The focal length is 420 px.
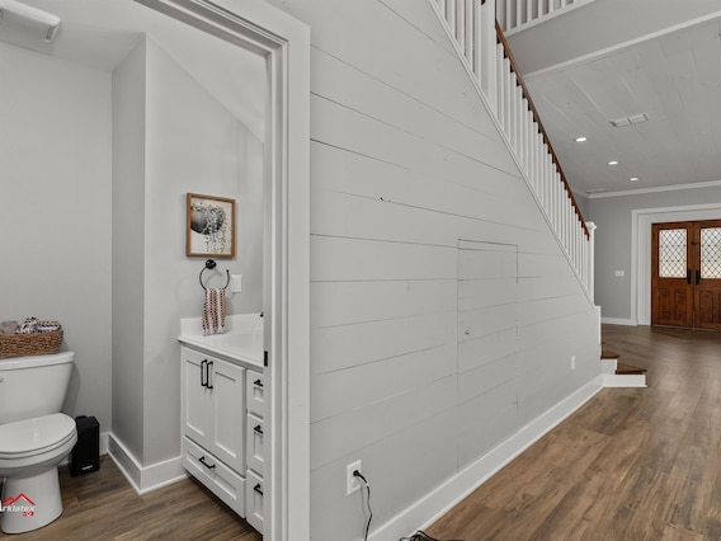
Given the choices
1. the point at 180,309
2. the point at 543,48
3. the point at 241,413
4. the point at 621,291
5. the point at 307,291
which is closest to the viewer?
the point at 307,291

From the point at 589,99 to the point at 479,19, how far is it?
2126mm

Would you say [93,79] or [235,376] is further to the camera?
[93,79]

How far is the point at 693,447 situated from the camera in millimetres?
2719

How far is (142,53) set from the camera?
8.03ft

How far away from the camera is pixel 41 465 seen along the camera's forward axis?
2.01 meters

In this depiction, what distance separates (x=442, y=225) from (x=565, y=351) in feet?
6.76

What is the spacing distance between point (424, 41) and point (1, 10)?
2099 mm

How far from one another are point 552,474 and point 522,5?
10.4 feet

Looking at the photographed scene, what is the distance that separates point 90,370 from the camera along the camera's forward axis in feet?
9.15

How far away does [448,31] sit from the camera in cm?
215

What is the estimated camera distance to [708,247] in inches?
294

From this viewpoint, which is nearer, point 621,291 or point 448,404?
point 448,404

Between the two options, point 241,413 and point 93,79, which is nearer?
point 241,413

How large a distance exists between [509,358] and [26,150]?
3.21m

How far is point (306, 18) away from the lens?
1509 mm

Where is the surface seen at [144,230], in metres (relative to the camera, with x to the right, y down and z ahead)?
(-1.21, -0.22, 2.40)

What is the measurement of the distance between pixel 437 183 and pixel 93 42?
2.18 m

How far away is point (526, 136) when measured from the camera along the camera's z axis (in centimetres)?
291

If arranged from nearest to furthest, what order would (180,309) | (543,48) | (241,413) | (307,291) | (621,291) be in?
(307,291)
(241,413)
(180,309)
(543,48)
(621,291)

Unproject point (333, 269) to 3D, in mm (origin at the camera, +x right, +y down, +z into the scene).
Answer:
(-100, -2, 1581)

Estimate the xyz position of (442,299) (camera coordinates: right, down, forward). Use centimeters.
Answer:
(41, 14, 209)

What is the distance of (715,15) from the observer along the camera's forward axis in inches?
94.4
